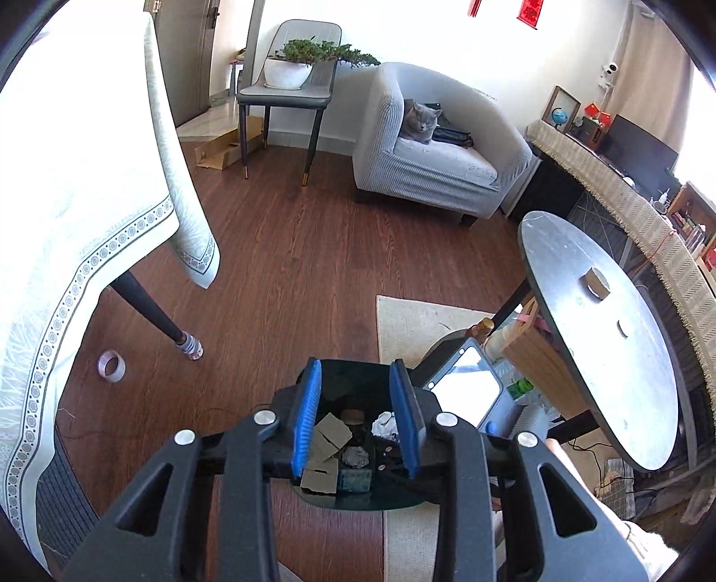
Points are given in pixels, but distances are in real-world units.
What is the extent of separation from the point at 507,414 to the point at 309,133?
1.70 metres

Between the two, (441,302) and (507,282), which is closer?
(441,302)

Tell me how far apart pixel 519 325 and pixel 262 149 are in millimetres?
1604

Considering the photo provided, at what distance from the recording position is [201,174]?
3.753ft

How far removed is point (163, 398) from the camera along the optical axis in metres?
0.53

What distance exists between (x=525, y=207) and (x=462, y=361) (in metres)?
1.73

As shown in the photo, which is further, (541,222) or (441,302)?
(441,302)

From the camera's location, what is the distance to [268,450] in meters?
0.07

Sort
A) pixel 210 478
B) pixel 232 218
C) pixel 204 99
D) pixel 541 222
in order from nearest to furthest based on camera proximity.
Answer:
pixel 210 478, pixel 541 222, pixel 232 218, pixel 204 99

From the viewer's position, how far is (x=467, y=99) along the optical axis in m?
1.08

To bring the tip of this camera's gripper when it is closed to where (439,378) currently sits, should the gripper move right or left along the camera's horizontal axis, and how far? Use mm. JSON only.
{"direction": "right", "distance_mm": 57}

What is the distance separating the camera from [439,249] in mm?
1125

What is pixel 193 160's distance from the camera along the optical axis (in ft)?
4.04

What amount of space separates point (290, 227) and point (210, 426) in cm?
75.3

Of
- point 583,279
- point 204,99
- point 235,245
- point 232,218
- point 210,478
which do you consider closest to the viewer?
point 210,478

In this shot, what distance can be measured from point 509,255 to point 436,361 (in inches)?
52.22

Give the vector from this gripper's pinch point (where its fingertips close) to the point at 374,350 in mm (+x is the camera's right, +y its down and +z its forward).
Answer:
(54, 116, 631)

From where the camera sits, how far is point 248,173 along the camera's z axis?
47.56 inches

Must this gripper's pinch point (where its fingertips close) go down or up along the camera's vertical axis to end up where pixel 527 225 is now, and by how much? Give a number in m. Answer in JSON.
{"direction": "up", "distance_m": 0.138}

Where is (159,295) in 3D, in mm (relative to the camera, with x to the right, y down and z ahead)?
(-609, -2, 699)

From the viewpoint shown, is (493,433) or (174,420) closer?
(493,433)

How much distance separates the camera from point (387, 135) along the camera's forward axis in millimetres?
878

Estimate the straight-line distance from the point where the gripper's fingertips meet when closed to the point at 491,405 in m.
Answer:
0.12

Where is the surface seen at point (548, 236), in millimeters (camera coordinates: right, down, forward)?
(297, -93, 339)

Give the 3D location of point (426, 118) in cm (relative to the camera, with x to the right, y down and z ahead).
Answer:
(25.7, -64.4, 82.4)

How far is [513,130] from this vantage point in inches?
36.21

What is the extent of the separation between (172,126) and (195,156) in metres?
1.25
